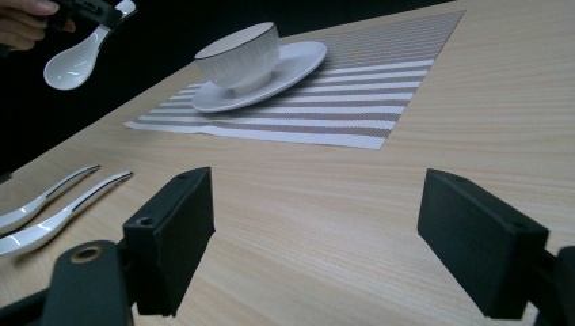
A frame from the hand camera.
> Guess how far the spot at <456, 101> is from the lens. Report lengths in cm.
22.6 cm from the camera.
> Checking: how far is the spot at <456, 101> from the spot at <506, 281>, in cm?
About 19.7 cm.
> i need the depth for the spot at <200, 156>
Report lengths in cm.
Looks like 30.8 cm.
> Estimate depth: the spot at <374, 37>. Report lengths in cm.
It's roughly 41.4 cm from the lens.
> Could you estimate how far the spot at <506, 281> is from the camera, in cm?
Roughly 6.4 cm from the viewpoint.
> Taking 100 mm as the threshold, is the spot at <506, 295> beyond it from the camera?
no
